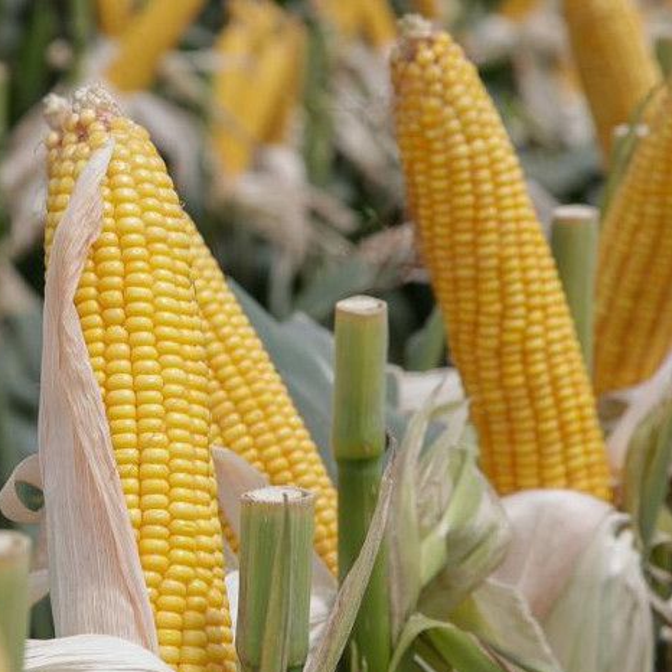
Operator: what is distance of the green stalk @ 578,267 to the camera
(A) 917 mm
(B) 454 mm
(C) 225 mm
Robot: A
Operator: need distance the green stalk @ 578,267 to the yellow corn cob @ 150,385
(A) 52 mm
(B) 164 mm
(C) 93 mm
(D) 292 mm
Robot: D
